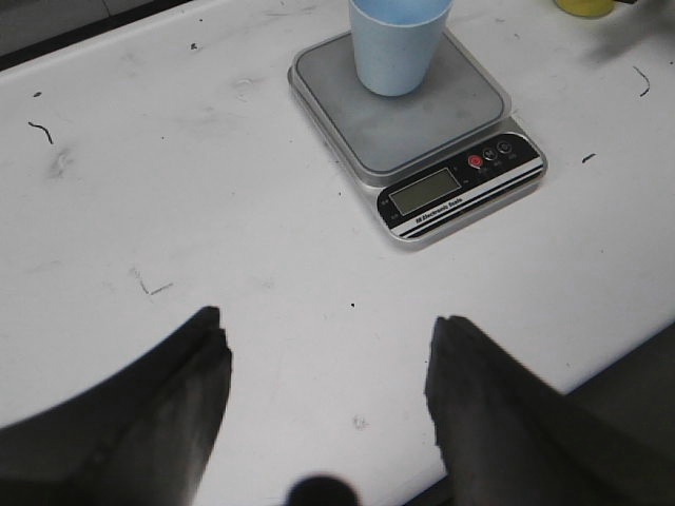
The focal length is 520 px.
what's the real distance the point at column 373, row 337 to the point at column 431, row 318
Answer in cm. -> Approx. 4.5 cm.
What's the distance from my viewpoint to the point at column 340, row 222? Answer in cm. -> Approx. 41.3 cm.
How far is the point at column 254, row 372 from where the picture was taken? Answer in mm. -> Approx. 359 mm.
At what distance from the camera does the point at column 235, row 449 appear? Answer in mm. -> Approx. 336 mm.
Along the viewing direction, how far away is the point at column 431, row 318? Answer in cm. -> Approx. 37.6 cm.
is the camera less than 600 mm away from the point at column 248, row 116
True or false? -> True.
